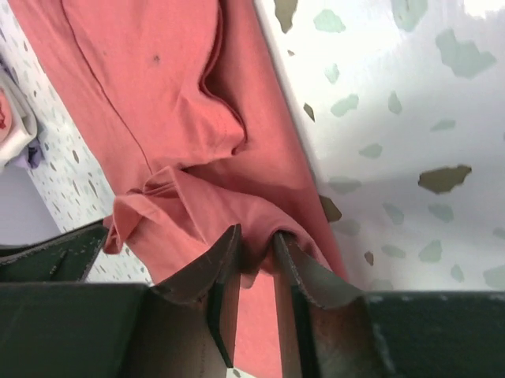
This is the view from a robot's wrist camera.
fingertip plane to the red cloth seen at [167, 87] (m): 0.10
the red cloth seen at [167, 87] L/R: left
